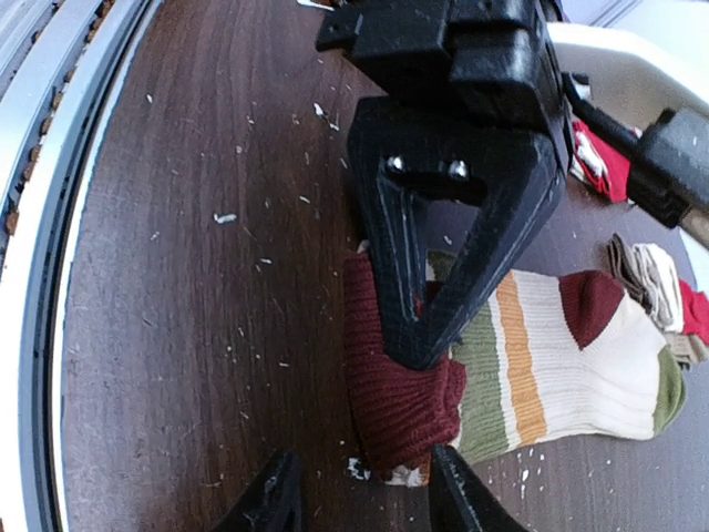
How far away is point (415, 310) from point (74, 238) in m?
0.116

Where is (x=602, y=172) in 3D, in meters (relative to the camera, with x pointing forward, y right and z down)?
(0.273, 0.210, -0.079)

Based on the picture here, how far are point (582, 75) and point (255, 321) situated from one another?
131mm

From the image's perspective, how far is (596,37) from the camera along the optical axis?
74 mm

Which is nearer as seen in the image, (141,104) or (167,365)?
(167,365)

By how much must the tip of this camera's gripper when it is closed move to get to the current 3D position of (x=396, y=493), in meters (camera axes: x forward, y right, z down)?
(0.027, 0.012, 0.029)

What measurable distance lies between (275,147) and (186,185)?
0.041m

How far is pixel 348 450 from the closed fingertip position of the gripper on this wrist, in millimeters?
29

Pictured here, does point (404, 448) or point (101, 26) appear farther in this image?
point (101, 26)

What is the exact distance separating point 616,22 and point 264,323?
0.871 m

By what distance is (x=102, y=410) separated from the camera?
0.287ft

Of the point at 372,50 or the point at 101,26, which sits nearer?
the point at 372,50

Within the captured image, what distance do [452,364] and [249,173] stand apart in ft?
0.337

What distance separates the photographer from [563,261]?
0.727 ft

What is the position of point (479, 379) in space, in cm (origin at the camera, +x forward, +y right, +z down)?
(14.4, 4.9, 4.7)

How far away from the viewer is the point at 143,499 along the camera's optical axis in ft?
0.273

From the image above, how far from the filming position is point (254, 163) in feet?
0.466

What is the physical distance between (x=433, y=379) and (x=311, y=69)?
0.160m

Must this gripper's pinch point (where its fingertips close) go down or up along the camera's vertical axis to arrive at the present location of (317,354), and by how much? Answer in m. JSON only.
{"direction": "up", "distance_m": 0.024}

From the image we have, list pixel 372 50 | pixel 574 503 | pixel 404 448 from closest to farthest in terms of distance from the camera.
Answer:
pixel 372 50
pixel 404 448
pixel 574 503

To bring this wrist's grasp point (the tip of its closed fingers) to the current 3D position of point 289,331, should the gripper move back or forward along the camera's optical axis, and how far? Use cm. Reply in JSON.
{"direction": "forward", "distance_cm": 3.3}

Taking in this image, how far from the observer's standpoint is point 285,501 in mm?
78

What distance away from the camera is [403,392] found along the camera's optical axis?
11.3 cm

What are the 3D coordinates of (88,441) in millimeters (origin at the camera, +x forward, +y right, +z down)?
(82, -80, 52)

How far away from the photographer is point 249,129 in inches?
5.79

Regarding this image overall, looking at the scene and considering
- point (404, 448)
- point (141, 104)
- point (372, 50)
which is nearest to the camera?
point (372, 50)

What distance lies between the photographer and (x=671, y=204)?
0.258ft
